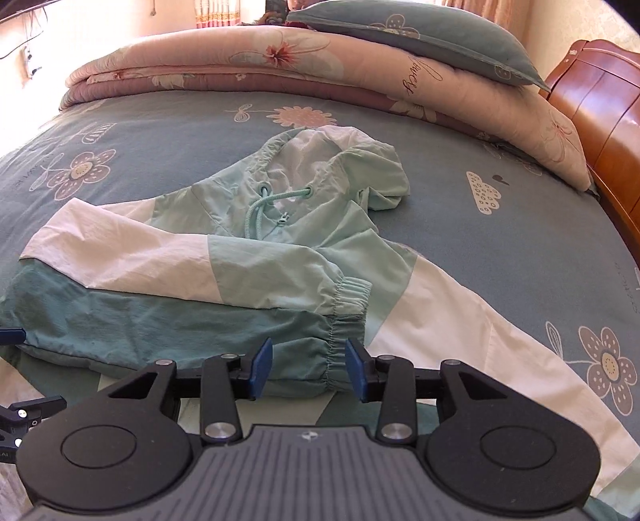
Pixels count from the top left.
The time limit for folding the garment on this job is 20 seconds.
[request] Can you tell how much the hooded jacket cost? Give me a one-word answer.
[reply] Unknown
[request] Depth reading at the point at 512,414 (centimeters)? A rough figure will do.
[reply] about 6 cm
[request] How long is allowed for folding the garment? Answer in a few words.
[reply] 20 seconds.
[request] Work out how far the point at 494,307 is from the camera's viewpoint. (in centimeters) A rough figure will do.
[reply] about 30 cm
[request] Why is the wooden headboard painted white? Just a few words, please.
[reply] It's reddish-brown, not white.
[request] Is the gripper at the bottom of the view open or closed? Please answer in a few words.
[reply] It looks open.
